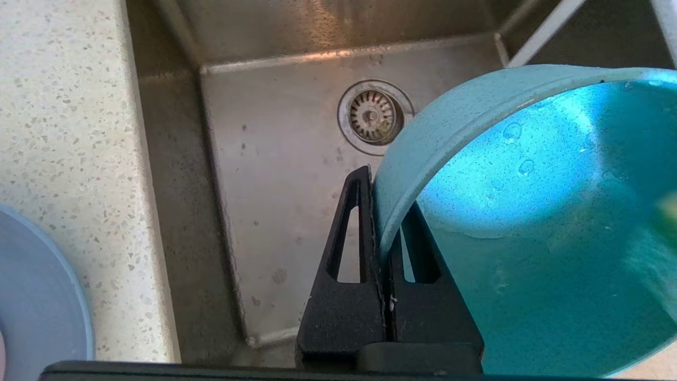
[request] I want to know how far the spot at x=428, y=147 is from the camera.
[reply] 3.5 inches
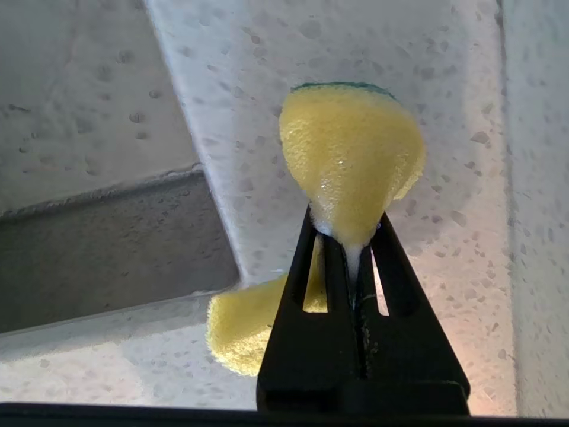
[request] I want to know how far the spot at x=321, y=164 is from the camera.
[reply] 4.0 inches
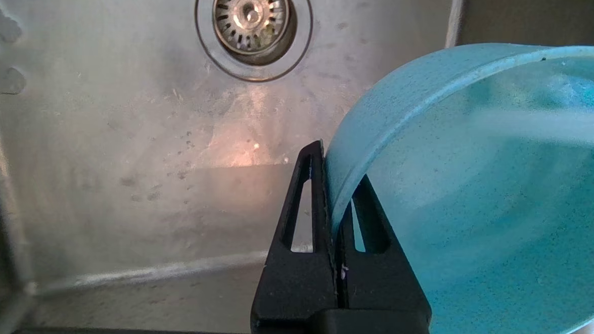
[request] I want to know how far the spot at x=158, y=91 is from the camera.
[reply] 11.8 inches
